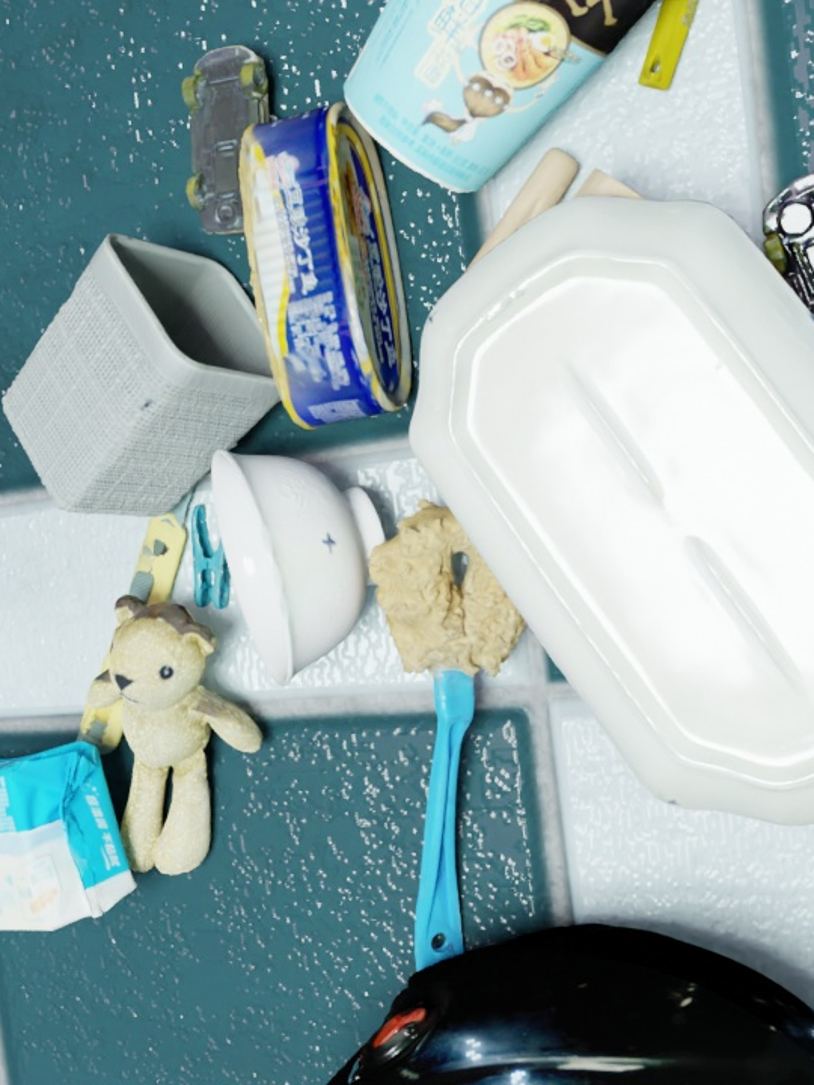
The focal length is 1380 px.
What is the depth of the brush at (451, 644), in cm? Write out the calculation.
Opposite edges: (409, 515), (460, 952)
True size parallel to the image plane: about 21.1 cm
Size in pixels = sqrt((460 - 409)^2 + (952 - 515)^2) = 440 px
Distance from the camera = focal length * true size / size in pixels = 1380 * 21.1 / 440 = 66.2 cm
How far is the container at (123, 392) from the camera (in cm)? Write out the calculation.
Opposite edges: (239, 281), (40, 482)
True size parallel to the image plane: about 14.1 cm
Size in pixels = sqrt((239 - 40)^2 + (482 - 281)^2) = 283 px
Distance from the camera = focal length * true size / size in pixels = 1380 * 14.1 / 283 = 68.8 cm
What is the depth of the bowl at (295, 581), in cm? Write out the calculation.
Opposite edges: (280, 456), (280, 683)
True size parallel to the image plane: about 11.1 cm
Size in pixels = 683 - 456 = 227 px
Distance from the camera = focal length * true size / size in pixels = 1380 * 11.1 / 227 = 67.5 cm
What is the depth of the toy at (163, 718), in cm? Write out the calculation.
Opposite edges: (119, 598), (198, 866)
True size parallel to the image plane: about 14.7 cm
Size in pixels = sqrt((198 - 119)^2 + (866 - 598)^2) = 279 px
Distance from the camera = focal length * true size / size in pixels = 1380 * 14.7 / 279 = 72.7 cm
